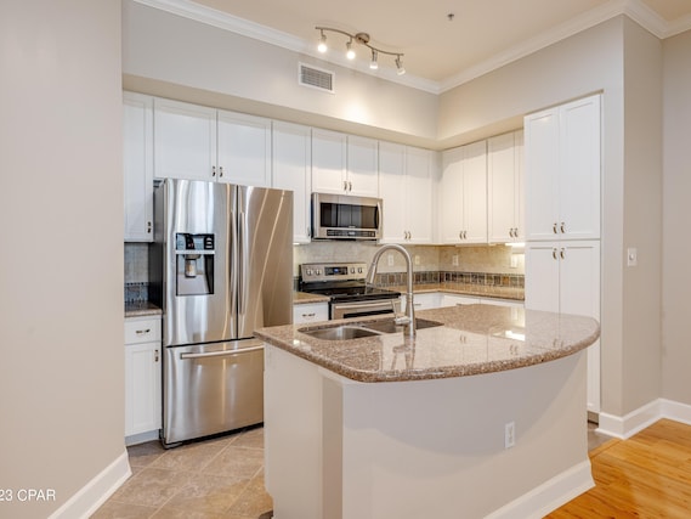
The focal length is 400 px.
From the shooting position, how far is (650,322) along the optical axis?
2979 millimetres

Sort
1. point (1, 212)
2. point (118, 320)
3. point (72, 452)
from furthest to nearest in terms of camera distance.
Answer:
point (118, 320) → point (72, 452) → point (1, 212)

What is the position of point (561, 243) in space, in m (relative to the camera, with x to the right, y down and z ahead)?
(1.68, -0.12, 3.09)

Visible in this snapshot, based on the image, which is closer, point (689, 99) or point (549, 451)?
point (549, 451)

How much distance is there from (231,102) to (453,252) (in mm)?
2999

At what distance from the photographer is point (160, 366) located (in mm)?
2730

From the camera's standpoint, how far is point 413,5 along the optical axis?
278 cm

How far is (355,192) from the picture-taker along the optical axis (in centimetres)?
393

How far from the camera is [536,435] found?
182 cm

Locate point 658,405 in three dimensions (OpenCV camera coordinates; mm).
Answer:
(2425, 1128, 3058)

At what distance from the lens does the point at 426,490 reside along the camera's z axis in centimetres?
149

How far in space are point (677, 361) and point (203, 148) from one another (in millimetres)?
3976

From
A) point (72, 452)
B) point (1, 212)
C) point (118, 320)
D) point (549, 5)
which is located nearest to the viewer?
point (1, 212)

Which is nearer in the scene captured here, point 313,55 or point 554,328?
point 554,328

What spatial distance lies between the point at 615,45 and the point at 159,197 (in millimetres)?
3310

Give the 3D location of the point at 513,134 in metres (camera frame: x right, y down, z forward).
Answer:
(1.59, -1.18, 3.78)

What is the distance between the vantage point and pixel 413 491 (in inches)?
57.4

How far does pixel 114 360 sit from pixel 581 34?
380cm

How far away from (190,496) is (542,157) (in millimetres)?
3346

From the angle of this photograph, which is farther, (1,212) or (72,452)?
(72,452)

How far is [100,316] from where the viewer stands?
2167mm

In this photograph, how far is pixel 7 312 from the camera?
1.66 m

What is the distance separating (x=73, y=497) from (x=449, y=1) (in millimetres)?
3591
